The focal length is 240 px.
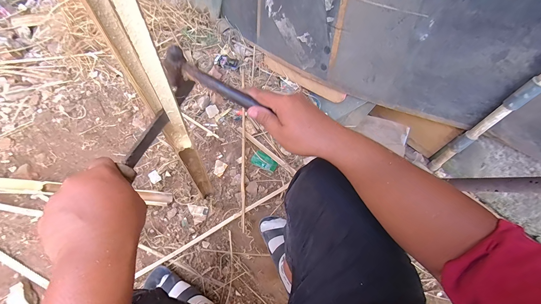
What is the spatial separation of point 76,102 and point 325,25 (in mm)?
1066

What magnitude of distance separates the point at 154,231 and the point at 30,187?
1.477ft

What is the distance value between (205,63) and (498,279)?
1.16 meters

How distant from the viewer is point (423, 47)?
62.7cm

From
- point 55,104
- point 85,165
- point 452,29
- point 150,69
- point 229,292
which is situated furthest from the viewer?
point 55,104

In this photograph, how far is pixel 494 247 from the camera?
261mm

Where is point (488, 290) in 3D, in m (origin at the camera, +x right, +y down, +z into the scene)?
(0.223, 0.142, 0.247)

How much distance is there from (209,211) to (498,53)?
0.89 metres

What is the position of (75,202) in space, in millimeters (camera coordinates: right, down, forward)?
(-188, 49, 232)

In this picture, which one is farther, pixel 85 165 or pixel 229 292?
pixel 85 165

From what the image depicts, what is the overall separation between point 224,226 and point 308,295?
1.481 ft

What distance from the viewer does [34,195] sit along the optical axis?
2.716 feet

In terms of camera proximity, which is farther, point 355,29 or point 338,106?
point 338,106

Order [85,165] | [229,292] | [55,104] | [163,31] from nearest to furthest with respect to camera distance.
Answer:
[229,292], [85,165], [55,104], [163,31]

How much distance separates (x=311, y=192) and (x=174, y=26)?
1199mm

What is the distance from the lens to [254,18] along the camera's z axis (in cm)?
107.4

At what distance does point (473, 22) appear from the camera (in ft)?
1.76

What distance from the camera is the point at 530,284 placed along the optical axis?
218 millimetres

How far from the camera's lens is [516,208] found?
78.7 centimetres

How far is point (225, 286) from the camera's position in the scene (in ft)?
2.27

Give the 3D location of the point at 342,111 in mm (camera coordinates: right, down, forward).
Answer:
(281, -156, 932)

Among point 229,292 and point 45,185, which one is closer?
point 229,292

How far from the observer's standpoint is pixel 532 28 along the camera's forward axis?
50.5 cm
